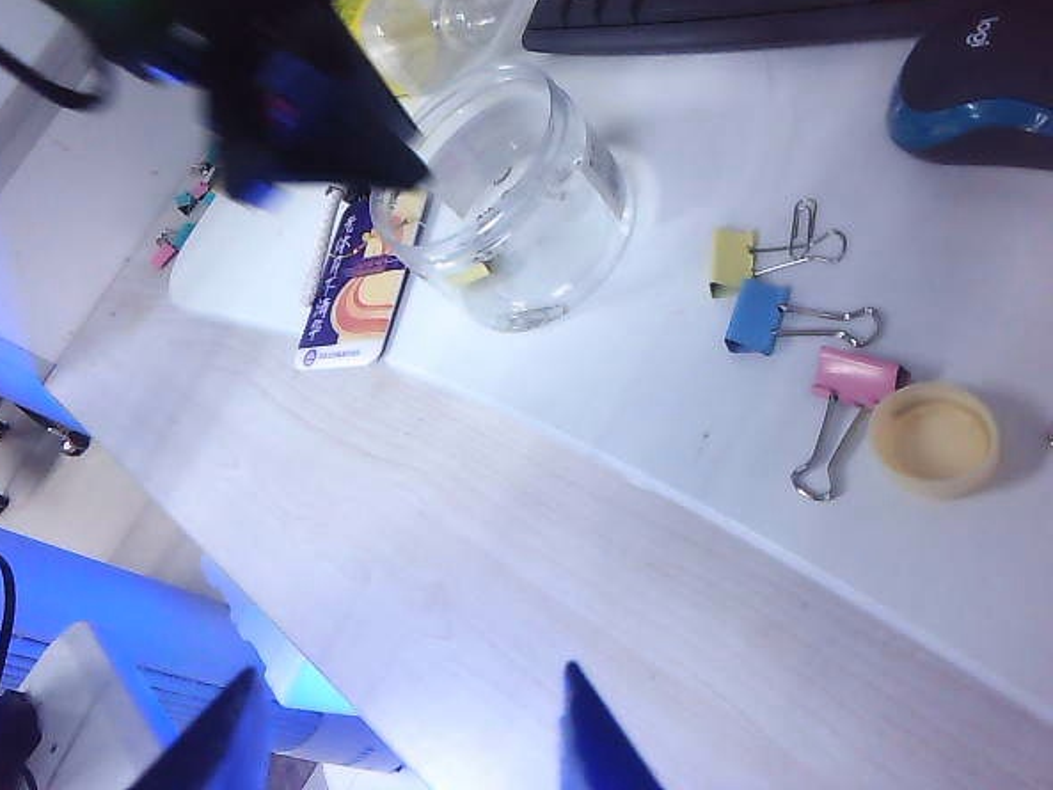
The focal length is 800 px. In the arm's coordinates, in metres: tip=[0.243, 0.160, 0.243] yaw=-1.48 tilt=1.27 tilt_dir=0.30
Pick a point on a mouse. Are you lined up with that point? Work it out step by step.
Mouse: at (972, 98)
Where the gripper would land if it went straight down: below the picture
Offset right in the picture ~ 0.100 m
Offset up in the picture ~ 0.193 m
Picture right, in the arm's axes = (cos(yaw), sin(yaw)) = (cos(-1.48), sin(-1.48)) = (0.091, -0.996)
Picture up, in the arm's axes = (-sin(yaw), cos(yaw)) = (0.996, 0.091)
Move = offset right * picture right + offset up * picture up = 0.100 * (0.091, -0.996) + 0.193 * (0.996, 0.091) = (0.201, -0.082) m
Target = tip + move = (0.243, 0.160) + (0.201, -0.082) = (0.444, 0.078) m
Length of the move = sqrt(0.201**2 + (-0.082)**2) = 0.217 m
Lined up (within 0.02 m)? 0.217 >= 0.02, so no
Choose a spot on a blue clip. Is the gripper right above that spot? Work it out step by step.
Blue clip: at (755, 329)
Where the gripper would land if it went straight down: below the picture
Offset right in the picture ~ 0.014 m
Offset up in the picture ~ 0.158 m
Picture right, in the arm's axes = (cos(yaw), sin(yaw)) = (cos(-1.48), sin(-1.48)) = (0.091, -0.996)
Picture up, in the arm's axes = (-sin(yaw), cos(yaw)) = (0.996, 0.091)
Move = offset right * picture right + offset up * picture up = 0.014 * (0.091, -0.996) + 0.158 * (0.996, 0.091) = (0.159, 0.000) m
Target = tip + move = (0.243, 0.160) + (0.159, 0.000) = (0.402, 0.160) m
Length of the move = sqrt(0.159**2 + 0.000**2) = 0.159 m
Lined up (within 0.02 m)? 0.159 >= 0.02, so no
